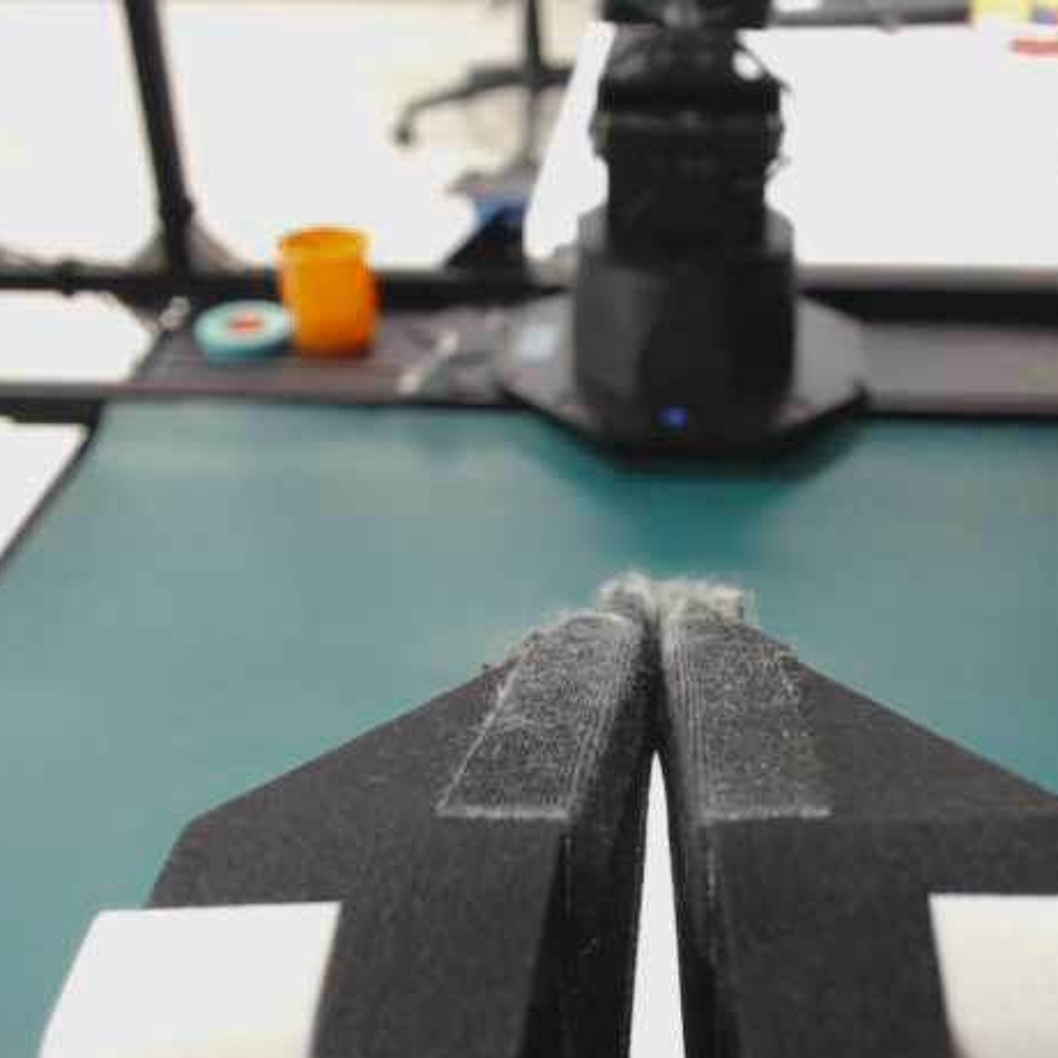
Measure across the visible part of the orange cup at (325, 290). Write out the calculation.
Physical size ≈ 5.5 cm
Opposite edges: (281, 292), (375, 288)
Apparent size = √((375 - 281)² + (292 - 288)²) = 94 px
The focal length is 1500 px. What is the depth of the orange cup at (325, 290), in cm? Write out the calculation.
Depth = focal length · physical size / apparent size = 1500 · 5.5 / 94 = 87.8 cm
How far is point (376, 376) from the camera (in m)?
0.868
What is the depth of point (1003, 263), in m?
1.014
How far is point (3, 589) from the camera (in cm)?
68.0
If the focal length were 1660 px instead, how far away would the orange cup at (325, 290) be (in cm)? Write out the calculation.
Depth = focal length · physical size / apparent size = 1660 · 5.5 / 94 = 97.1 cm
